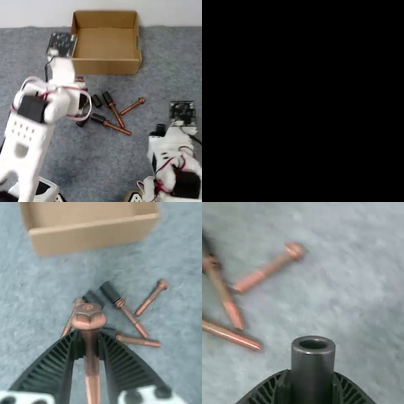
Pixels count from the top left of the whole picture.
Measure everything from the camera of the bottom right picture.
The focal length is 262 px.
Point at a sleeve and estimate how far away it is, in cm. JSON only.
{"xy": [313, 361], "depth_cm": 11.5}
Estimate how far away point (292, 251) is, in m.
0.252
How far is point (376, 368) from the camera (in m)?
0.243
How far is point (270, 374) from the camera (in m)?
0.236
